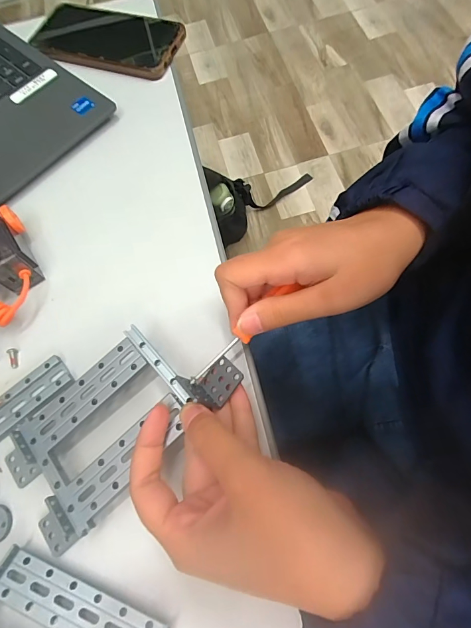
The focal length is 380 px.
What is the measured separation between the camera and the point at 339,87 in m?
1.150

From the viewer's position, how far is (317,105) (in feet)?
3.729

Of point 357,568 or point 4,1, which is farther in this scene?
point 4,1

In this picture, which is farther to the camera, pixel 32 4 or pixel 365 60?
pixel 32 4

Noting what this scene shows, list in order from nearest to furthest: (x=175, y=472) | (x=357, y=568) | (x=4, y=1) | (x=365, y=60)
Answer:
(x=357, y=568)
(x=175, y=472)
(x=365, y=60)
(x=4, y=1)

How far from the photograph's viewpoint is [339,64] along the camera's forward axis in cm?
118.3

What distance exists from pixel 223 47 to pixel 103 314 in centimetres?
134.5

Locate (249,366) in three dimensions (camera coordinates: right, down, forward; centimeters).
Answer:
(1.0, 3.5, 26.1)

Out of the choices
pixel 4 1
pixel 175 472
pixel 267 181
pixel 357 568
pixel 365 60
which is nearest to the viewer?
pixel 357 568

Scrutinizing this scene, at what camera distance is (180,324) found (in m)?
0.272

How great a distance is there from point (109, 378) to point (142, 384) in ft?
0.095

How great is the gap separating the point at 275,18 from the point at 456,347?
1472 mm

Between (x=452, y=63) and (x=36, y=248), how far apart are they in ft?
4.479

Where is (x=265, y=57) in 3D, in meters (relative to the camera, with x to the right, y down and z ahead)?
(0.100, -0.869, 1.245)

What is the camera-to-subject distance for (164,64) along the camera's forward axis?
1.207ft

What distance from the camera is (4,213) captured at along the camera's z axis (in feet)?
0.943

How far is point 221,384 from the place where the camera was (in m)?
0.237

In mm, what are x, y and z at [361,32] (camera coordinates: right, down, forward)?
(427, -951, 1244)

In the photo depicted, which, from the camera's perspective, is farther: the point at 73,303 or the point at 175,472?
the point at 73,303

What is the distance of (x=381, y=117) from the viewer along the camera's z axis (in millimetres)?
1099

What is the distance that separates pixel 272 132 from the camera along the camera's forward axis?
112.7 centimetres

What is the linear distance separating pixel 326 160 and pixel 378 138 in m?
0.161

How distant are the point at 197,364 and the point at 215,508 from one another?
9.6 centimetres
